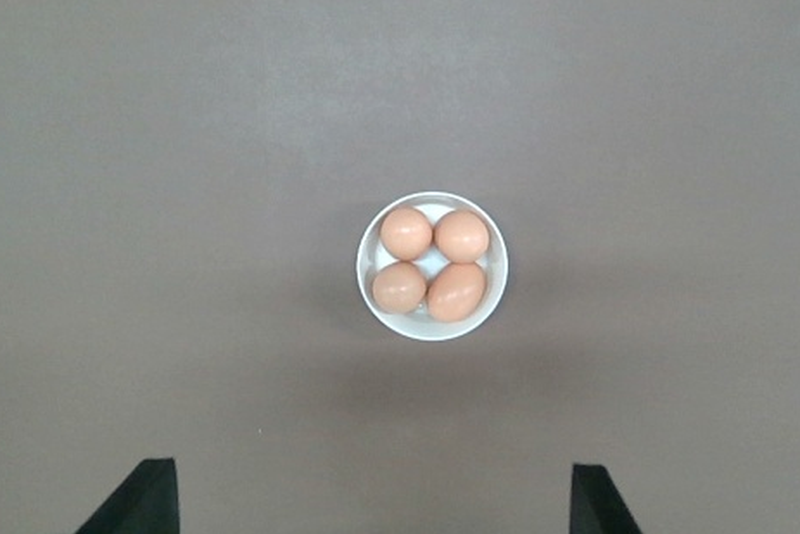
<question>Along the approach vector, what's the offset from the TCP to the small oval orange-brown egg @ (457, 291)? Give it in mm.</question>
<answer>368 mm.</answer>
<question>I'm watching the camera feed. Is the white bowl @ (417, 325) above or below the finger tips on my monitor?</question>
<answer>Above.</answer>
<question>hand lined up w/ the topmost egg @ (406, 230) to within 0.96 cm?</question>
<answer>No.</answer>
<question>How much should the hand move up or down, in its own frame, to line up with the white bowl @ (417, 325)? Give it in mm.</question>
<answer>58 mm down.</answer>
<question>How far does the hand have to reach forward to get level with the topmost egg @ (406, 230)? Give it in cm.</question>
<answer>36 cm.</answer>
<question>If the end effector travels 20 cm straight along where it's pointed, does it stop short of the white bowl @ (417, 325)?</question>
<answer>Yes.</answer>
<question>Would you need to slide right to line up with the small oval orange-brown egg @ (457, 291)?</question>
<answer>Yes.</answer>
